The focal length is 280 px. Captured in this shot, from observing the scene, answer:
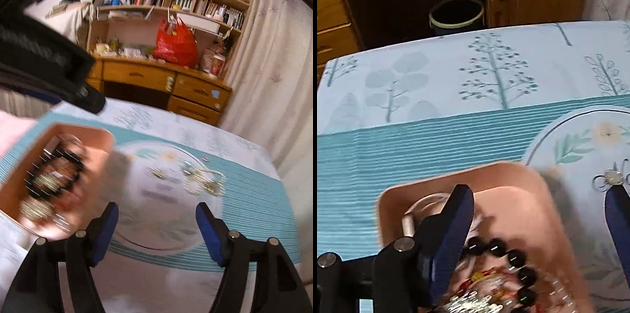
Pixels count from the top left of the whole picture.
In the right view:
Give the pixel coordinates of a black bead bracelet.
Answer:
(510,298)

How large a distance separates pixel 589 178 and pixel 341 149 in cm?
25.7

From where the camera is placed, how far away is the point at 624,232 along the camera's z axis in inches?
3.31

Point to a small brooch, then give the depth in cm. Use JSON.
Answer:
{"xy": [610, 177], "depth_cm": 23.6}

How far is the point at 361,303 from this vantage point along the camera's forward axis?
210 millimetres

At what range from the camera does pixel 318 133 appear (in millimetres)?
299

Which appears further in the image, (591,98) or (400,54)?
(400,54)

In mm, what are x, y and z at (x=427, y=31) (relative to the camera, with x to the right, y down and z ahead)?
(-248, -598, 1264)

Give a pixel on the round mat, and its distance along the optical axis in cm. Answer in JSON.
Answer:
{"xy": [583, 140], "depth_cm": 25.8}

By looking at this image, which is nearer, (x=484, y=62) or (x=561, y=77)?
(x=561, y=77)

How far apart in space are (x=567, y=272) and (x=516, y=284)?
3.8cm

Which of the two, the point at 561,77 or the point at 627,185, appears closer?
the point at 627,185

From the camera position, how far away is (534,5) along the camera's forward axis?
2.739 ft

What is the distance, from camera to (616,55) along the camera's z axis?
12.09 inches

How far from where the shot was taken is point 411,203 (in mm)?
225

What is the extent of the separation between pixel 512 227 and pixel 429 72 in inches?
8.00

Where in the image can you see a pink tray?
(538, 199)

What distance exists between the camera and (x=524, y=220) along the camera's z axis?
8.96 inches

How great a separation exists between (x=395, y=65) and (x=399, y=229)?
21.2 cm

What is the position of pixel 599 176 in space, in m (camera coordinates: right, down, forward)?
(0.114, 0.020, 0.239)

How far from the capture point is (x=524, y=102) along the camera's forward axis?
0.939 feet
